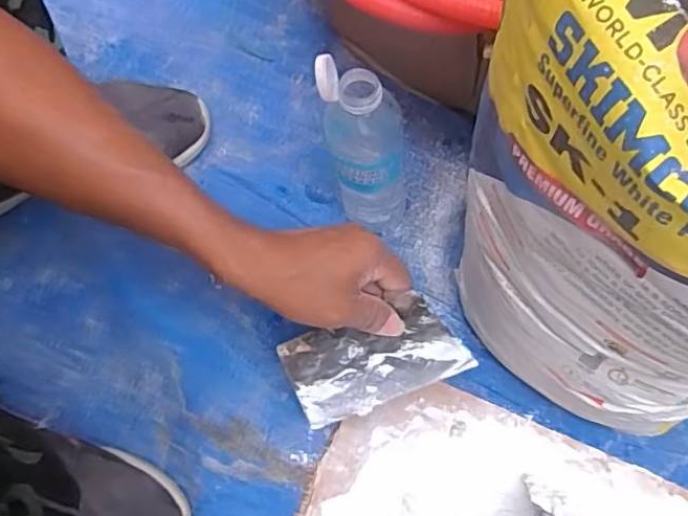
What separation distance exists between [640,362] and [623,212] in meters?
0.14

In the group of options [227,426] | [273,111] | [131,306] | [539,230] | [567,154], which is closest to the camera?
[567,154]

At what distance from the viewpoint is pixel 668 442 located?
1.762ft

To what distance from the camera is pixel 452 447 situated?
1.791ft

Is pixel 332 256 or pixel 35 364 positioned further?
pixel 35 364

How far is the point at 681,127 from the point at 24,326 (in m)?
0.61

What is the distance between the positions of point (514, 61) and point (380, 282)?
0.20 metres

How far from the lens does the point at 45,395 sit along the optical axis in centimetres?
60.4

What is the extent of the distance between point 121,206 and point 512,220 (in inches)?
9.27

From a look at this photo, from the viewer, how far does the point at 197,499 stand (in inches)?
21.33

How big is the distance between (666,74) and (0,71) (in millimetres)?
334

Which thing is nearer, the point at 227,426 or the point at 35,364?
the point at 227,426

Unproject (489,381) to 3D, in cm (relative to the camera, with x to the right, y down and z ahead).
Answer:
(13.5, 11.5, 56.0)

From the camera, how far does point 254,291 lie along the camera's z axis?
1.325 feet

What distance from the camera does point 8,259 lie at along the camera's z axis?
0.65 m

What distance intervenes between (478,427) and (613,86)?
398mm

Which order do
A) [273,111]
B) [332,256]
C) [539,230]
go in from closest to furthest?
[539,230] < [332,256] < [273,111]

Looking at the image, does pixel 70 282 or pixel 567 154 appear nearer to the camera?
pixel 567 154

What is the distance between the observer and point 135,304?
61.1cm

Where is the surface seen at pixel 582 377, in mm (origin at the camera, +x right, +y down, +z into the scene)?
(160, 80, 399)

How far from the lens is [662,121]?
0.690 ft

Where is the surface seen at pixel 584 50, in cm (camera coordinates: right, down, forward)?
(9.1, -7.8, 22.3)

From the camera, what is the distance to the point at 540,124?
0.885 feet
